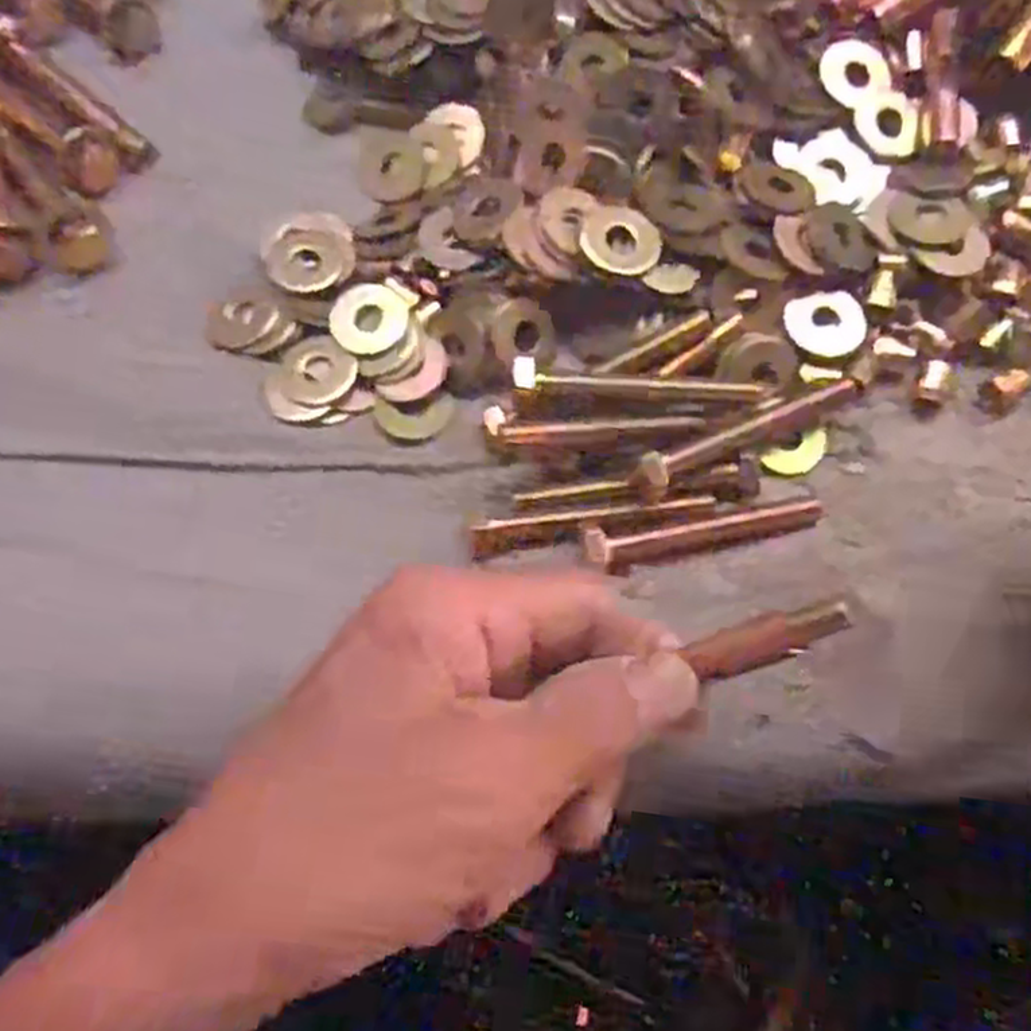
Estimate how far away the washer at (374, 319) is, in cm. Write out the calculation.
Endpoints: (328, 319), (409, 319)
Actual span ≈ 2.2 cm
Span in pixels = 409 - 328 = 81 px
Focal length ≈ 1020 px
Depth = focal length * actual span / span in pixels = 1020 * 2.2 / 81 = 27.7 cm
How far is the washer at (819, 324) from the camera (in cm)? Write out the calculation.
Endpoints: (783, 324), (868, 324)
Actual span ≈ 2.3 cm
Span in pixels = 868 - 783 = 85 px
Depth = focal length * actual span / span in pixels = 1020 * 2.3 / 85 = 27.6 cm
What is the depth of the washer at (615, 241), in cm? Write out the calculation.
Endpoints: (578, 241), (662, 241)
Actual span ≈ 2.2 cm
Span in pixels = 662 - 578 = 84 px
Depth = focal length * actual span / span in pixels = 1020 * 2.2 / 84 = 26.7 cm
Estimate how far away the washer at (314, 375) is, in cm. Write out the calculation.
Endpoints: (278, 371), (358, 371)
Actual span ≈ 2.2 cm
Span in pixels = 358 - 278 = 80 px
Depth = focal length * actual span / span in pixels = 1020 * 2.2 / 80 = 28.1 cm
